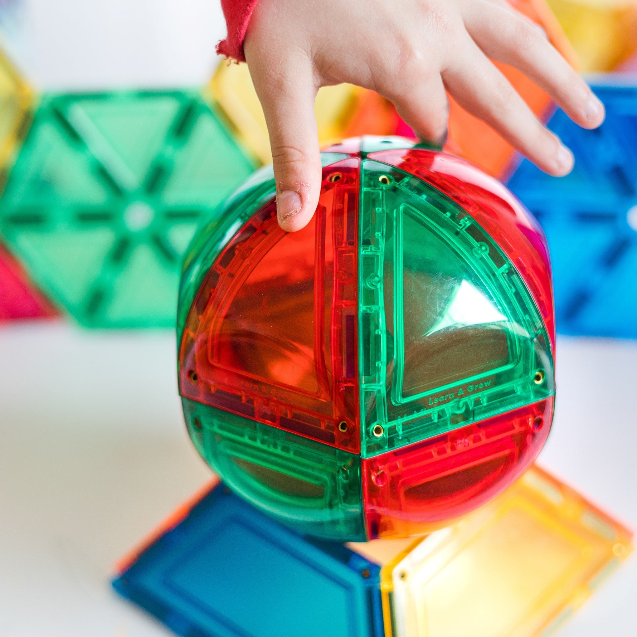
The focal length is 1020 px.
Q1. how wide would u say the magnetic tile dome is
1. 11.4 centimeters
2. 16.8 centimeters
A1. 1

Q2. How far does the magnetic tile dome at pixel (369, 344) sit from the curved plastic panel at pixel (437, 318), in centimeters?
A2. 2.0 centimeters

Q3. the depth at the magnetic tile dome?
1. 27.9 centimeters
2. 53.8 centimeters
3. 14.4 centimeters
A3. 1

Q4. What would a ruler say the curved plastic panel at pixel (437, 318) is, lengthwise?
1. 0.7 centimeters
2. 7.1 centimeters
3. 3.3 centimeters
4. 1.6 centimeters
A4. 2

